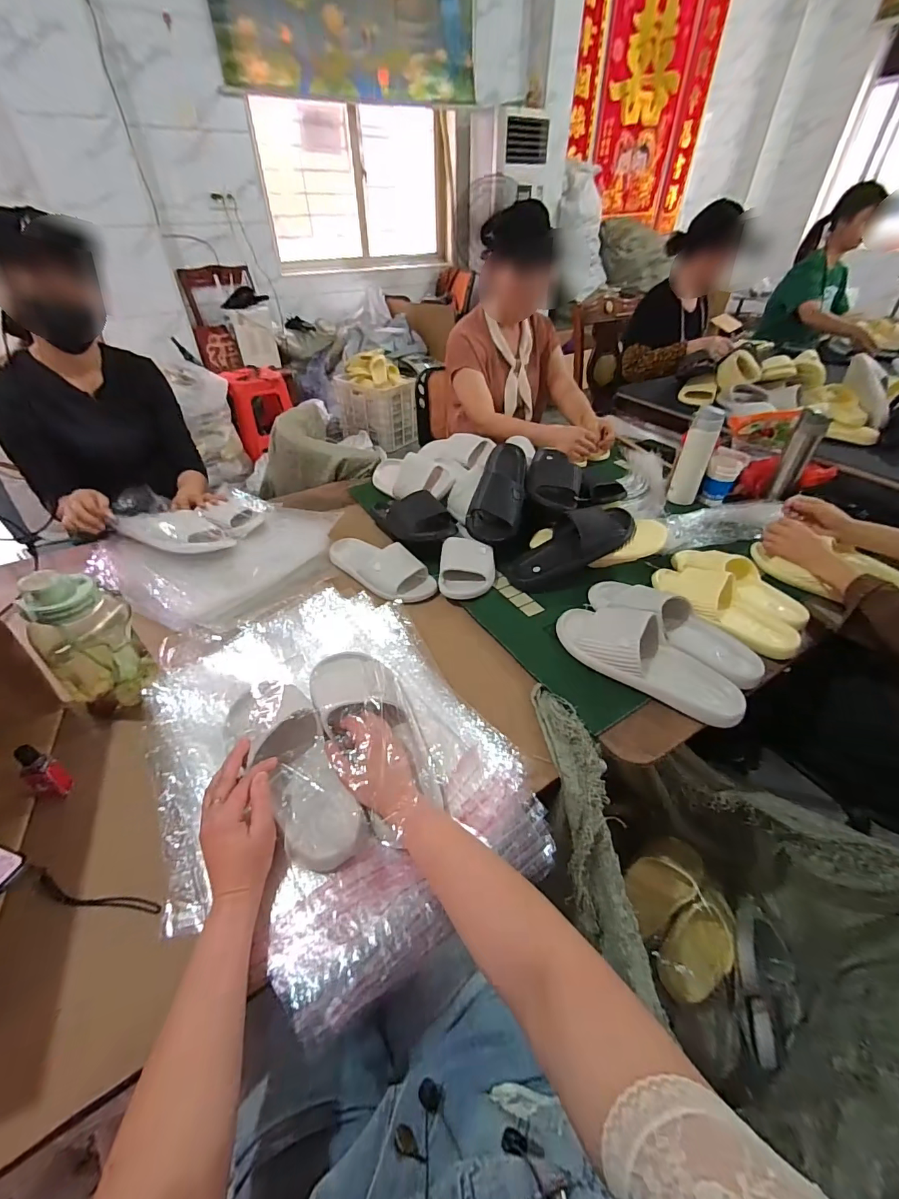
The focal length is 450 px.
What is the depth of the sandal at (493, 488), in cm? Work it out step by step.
Endpoints: (518, 445), (485, 544)
Real span: about 21.8 cm
Span in pixels = sqrt((518 - 485)^2 + (544 - 445)^2) = 104 px
Distance from the camera = focal length * real span / span in pixels = 450 * 21.8 / 104 = 94.3 cm
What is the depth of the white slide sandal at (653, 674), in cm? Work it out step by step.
Endpoints: (561, 615), (746, 708)
Real span: about 31.6 cm
Span in pixels = sqrt((746 - 561)^2 + (708 - 615)^2) = 207 px
Distance from the camera = focal length * real span / span in pixels = 450 * 31.6 / 207 = 68.7 cm
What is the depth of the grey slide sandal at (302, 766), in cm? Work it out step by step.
Endpoints: (248, 691), (348, 862)
Real span: about 23.5 cm
Span in pixels = sqrt((348 - 248)^2 + (862 - 691)^2) = 198 px
Distance from the camera = focal length * real span / span in pixels = 450 * 23.5 / 198 = 53.4 cm
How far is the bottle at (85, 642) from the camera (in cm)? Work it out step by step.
Endpoints: (50, 570), (117, 712)
Real span: about 21.0 cm
Span in pixels = sqrt((117 - 50)^2 + (712 - 570)^2) = 157 px
Distance from the camera = focal length * real span / span in pixels = 450 * 21.0 / 157 = 60.2 cm
